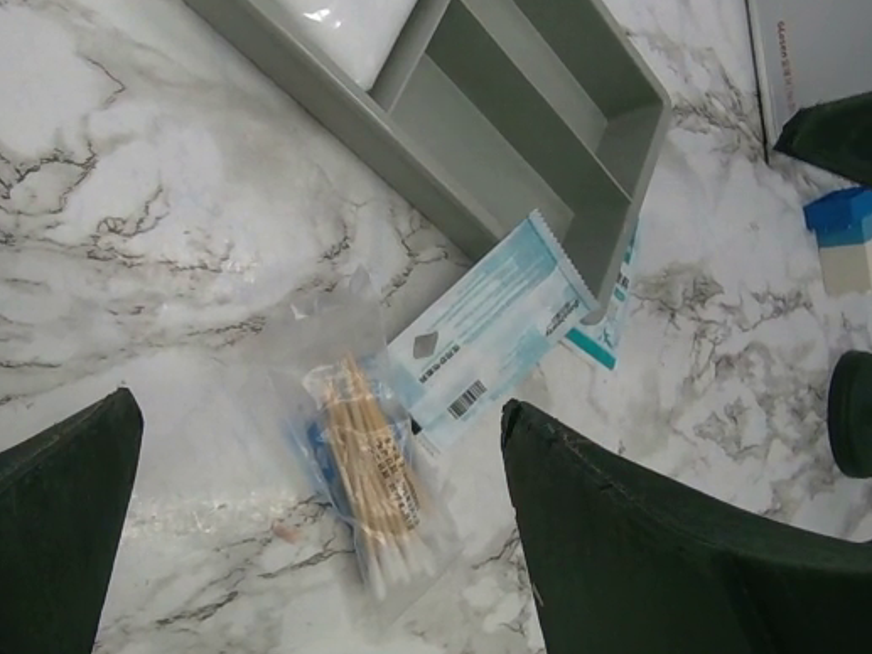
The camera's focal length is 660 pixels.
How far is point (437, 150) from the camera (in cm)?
30.1
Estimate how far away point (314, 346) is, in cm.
26.1
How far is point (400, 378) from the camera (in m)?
0.285
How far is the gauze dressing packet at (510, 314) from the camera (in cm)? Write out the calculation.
Physical size ≈ 9.5 cm
Opposite edges: (408, 409), (569, 261)
Size in the image = √((569 − 408)² + (409 − 261)²) = 219 px
Depth = focal length × physical size ÷ size in the image = 660 × 9.5 ÷ 219 = 28.6 cm
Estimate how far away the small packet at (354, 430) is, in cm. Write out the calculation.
Physical size ≈ 13.0 cm
Opposite edges: (311, 298), (411, 600)
Size in the image = √((411 − 311)² + (600 − 298)²) = 318 px
Depth = focal length × physical size ÷ size in the image = 660 × 13.0 ÷ 318 = 27.0 cm
